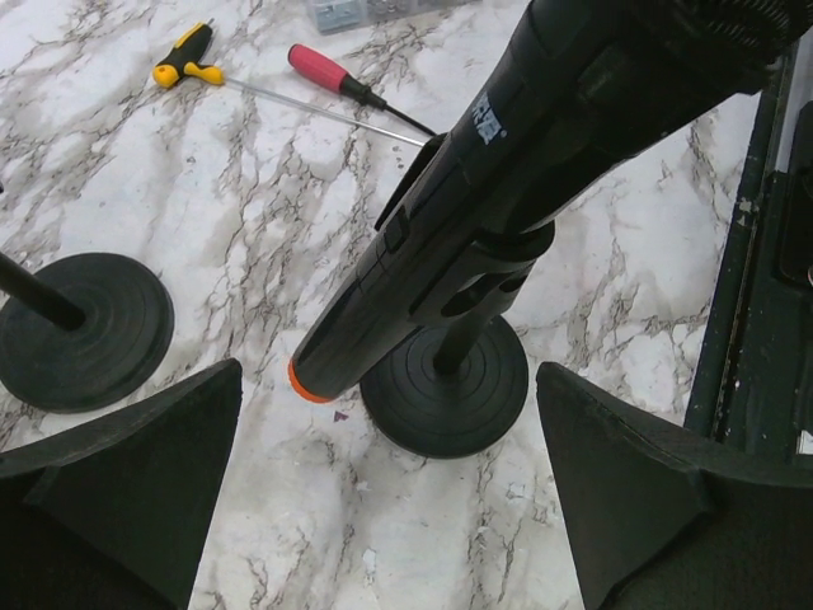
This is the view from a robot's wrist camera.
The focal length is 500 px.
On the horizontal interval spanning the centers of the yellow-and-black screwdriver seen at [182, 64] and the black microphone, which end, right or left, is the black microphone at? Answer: Right
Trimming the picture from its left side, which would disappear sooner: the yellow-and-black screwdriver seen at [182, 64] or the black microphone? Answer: The yellow-and-black screwdriver
